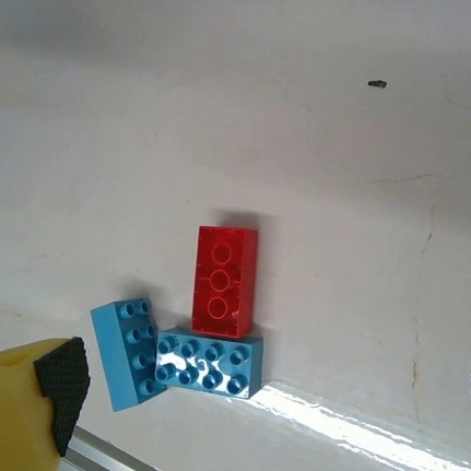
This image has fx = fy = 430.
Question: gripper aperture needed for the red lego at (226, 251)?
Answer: 36 millimeters.

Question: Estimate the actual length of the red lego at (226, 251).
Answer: 64 millimeters.

